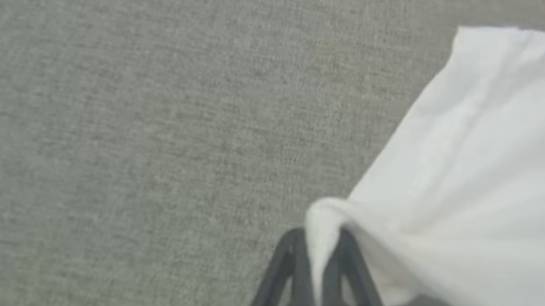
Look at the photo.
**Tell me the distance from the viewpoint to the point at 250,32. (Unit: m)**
Maybe 0.181m.

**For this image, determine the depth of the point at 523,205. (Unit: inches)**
That's 5.5in.

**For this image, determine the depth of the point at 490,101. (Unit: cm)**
Roughly 15.8cm from the viewpoint.

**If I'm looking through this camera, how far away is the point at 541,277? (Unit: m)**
0.124m from the camera.

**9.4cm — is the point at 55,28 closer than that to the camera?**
No.

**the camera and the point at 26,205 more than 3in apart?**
Yes.

